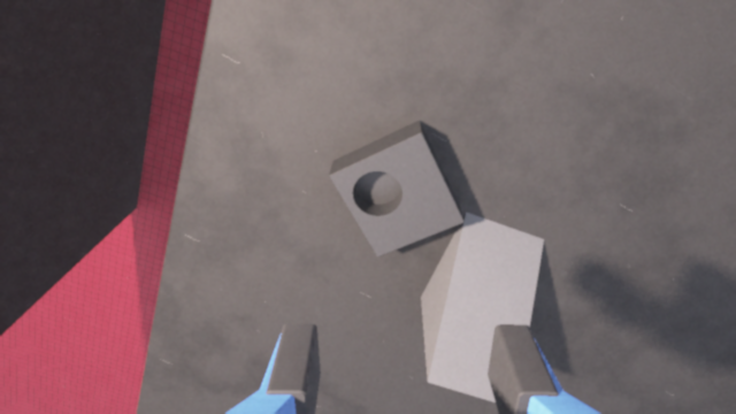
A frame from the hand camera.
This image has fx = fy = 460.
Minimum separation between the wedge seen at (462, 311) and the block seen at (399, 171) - 0.009 m
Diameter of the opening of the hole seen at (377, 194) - 0.036 m
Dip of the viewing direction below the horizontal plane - 62°
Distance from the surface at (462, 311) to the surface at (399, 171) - 0.116 m
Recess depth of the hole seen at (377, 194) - 0.019 m
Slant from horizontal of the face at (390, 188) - 0°
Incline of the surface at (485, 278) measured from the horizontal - 45°
